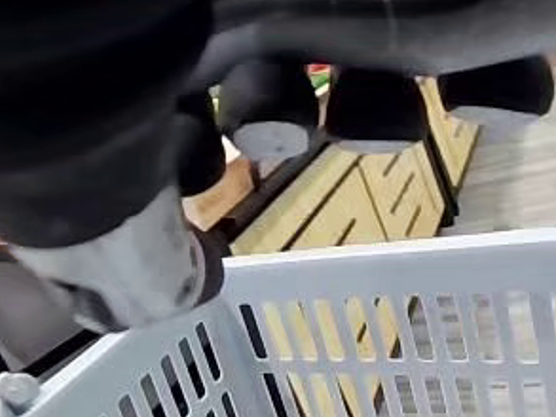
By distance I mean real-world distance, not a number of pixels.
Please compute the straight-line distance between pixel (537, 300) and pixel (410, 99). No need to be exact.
17 cm
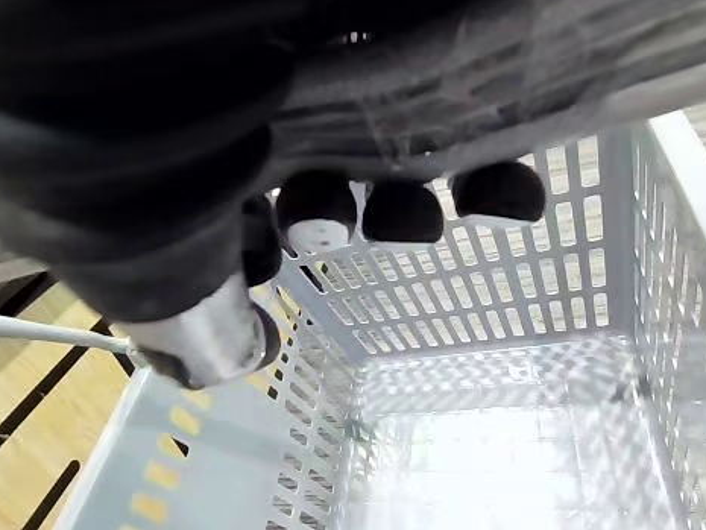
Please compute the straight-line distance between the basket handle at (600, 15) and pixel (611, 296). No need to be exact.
28 cm
